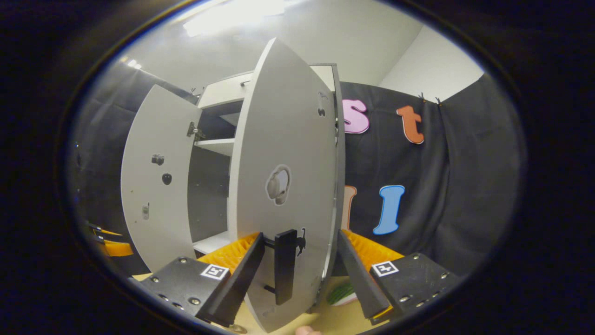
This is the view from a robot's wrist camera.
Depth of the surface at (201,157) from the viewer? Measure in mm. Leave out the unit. 490
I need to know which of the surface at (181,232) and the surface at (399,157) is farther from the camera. surface at (399,157)
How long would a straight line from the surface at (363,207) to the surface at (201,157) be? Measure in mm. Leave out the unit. 778
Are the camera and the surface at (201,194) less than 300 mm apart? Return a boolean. False
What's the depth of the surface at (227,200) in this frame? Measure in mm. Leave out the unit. 664
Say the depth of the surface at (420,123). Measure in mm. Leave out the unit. 627
